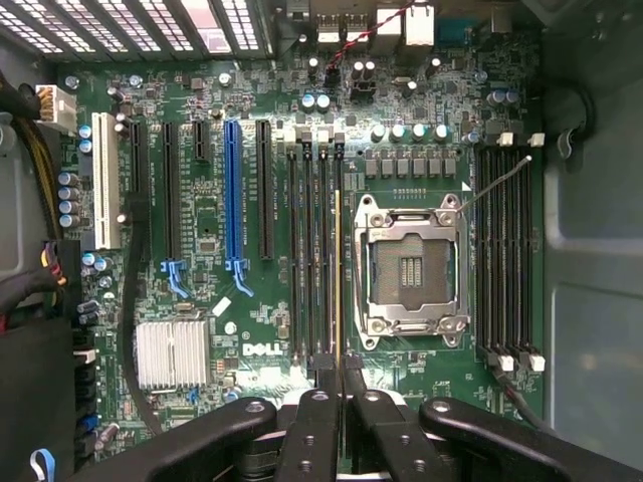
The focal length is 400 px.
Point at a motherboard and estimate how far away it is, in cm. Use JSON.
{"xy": [319, 225], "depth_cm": 26.2}
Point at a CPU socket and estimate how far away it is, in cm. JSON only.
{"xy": [409, 255], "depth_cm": 26.2}
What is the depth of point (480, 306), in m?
0.261
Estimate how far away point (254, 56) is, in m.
0.257
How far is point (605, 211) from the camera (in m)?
0.217
